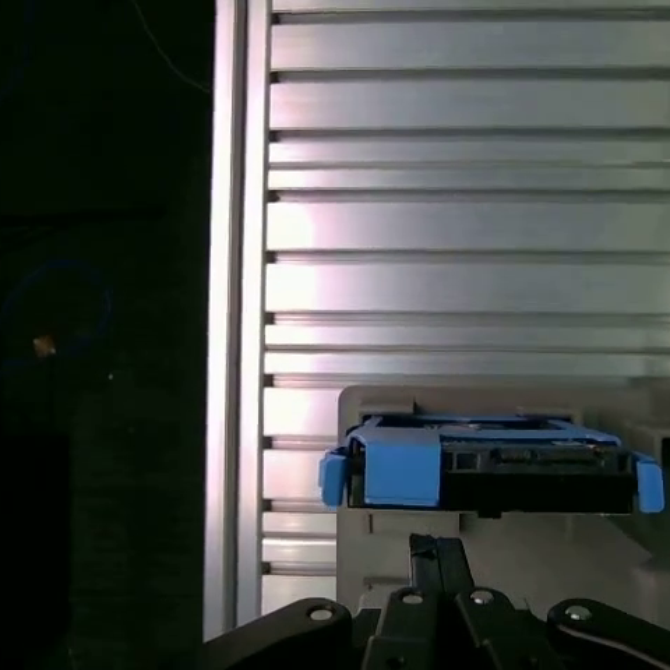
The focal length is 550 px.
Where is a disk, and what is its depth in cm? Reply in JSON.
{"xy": [494, 468], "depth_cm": 19.4}
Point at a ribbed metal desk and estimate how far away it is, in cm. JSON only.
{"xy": [515, 210], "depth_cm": 35.0}
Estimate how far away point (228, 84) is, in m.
0.359
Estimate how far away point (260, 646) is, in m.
0.093
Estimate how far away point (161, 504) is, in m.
1.121
